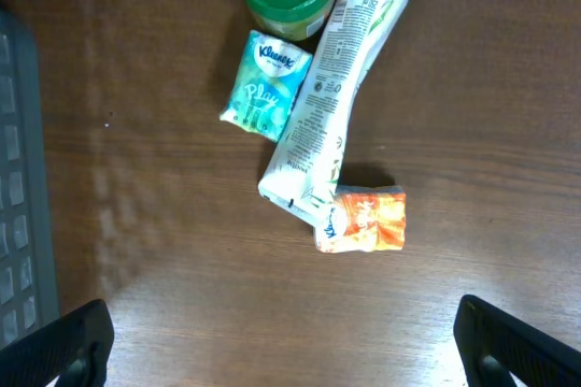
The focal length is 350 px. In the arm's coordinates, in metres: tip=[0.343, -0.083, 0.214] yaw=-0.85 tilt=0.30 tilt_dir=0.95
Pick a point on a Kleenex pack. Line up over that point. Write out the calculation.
Kleenex pack: at (267, 97)
Spot straight below the gripper: (301, 199)
Gap right in the picture: about -0.028 m
Gap up in the picture: about 0.079 m
Picture right, in the arm's axes = (cos(yaw), sin(yaw)) = (cos(-0.85), sin(-0.85)) = (0.660, -0.751)
Picture up, in the arm's axes = (-sin(yaw), cos(yaw)) = (0.751, 0.660)
Move = gap right * picture right + gap up * picture up = -0.028 * (0.660, -0.751) + 0.079 * (0.751, 0.660) = (0.041, 0.073) m
Goal = tip + move = (0.343, -0.083) + (0.041, 0.073) = (0.384, -0.010) m
Length of the move = sqrt(0.041^2 + 0.073^2) = 0.084 m
Already lined up (within 0.02 m)? 0.084 >= 0.02, so no
